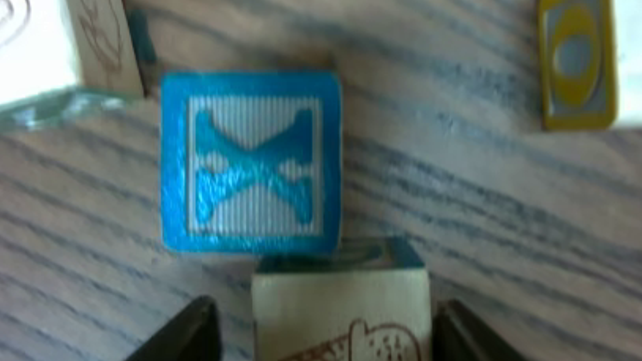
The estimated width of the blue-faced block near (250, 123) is 2.9 cm.
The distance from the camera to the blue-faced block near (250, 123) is 8.3 cm.
